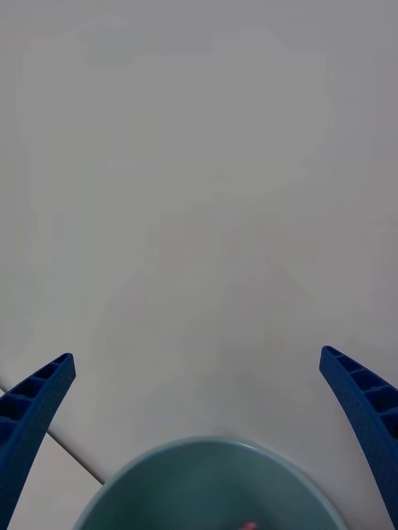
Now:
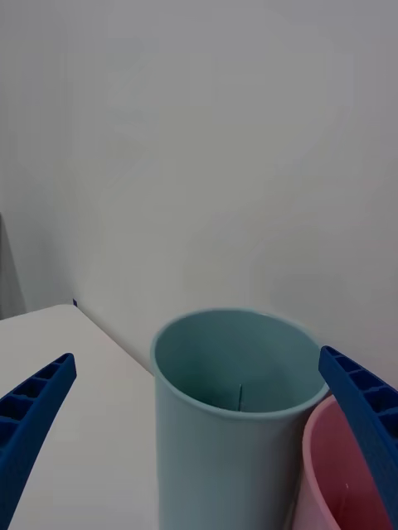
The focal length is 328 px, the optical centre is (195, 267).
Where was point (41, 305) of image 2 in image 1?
out of view
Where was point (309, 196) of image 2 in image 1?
[289, 285]
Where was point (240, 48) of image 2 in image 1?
[141, 38]
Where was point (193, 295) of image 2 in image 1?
[131, 396]
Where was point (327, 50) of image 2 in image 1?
[295, 34]
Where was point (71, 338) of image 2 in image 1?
out of view
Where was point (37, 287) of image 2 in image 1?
out of view
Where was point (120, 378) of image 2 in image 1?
[53, 500]
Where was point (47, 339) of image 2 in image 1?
out of view
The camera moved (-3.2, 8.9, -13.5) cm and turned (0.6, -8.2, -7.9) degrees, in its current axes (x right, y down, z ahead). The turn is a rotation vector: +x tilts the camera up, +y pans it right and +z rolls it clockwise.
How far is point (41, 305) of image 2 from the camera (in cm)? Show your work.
In image 1: out of view, so can't triangulate
Estimated depth ~ 110.5 cm
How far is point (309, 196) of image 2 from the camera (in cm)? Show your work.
In image 1: (289, 285)
Lens distortion: small
With the camera's turn undone = (289, 285) rotated by (-0.6, 8.2, 7.9) degrees = (338, 306)
Parallax in y = 306 - 196 = 110 px
Pixels from centre = 306 - 267 = 39 px
Depth = (focal length * move down - pixels from centre * move ahead) / parallax = (328 * 8.9 - 39 * (-13.5)) / 110 = (2919.2 - (-526.5)) / 110 = 3445.7 / 110 = 31.3 cm
